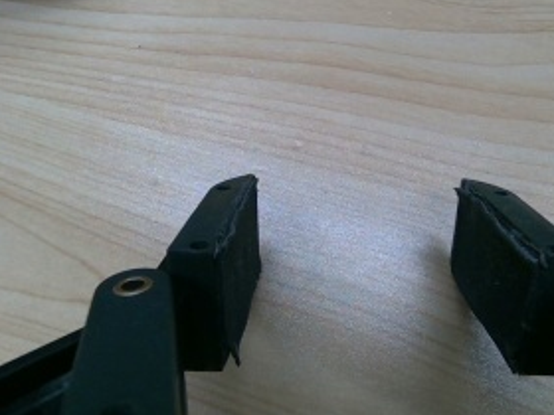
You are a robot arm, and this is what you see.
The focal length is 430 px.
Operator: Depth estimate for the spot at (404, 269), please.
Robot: The depth is 10.5 cm.
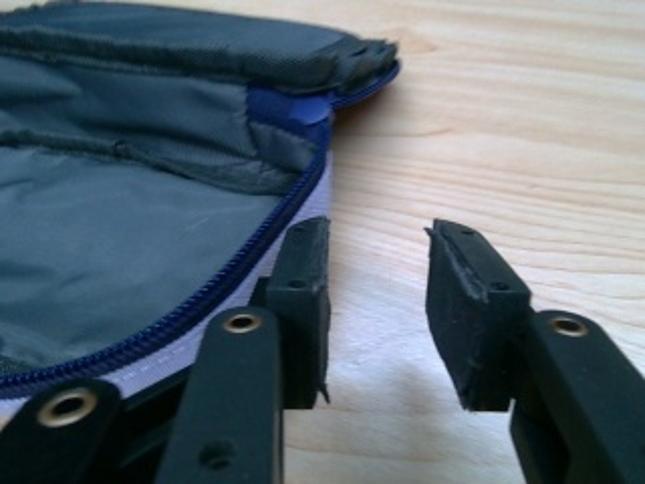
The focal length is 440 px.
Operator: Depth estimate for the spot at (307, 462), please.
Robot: The depth is 11.7 cm.
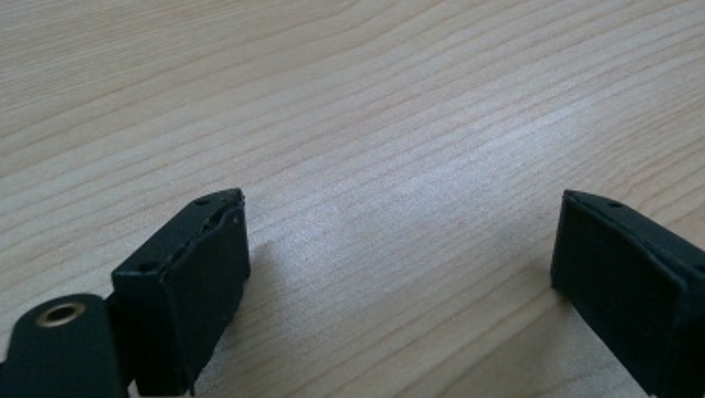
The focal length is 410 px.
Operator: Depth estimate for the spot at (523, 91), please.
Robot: The depth is 13.0 cm.
